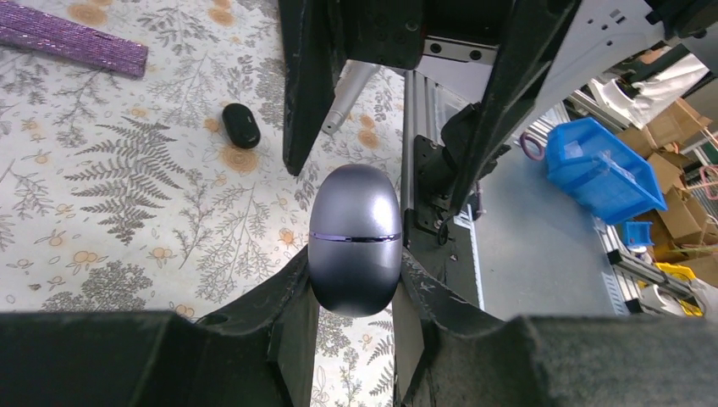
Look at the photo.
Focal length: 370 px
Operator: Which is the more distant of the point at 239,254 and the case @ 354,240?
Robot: The point at 239,254
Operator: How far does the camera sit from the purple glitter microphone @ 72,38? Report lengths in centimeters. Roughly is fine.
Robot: 39 centimeters
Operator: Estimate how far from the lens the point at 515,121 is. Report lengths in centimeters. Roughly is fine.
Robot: 16 centimeters
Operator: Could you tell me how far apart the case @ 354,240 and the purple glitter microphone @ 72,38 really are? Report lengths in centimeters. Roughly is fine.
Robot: 47 centimeters
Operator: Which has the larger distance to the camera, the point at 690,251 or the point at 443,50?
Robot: The point at 690,251
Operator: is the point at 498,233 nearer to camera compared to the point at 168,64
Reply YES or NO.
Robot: NO
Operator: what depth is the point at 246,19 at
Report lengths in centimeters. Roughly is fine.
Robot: 60 centimeters
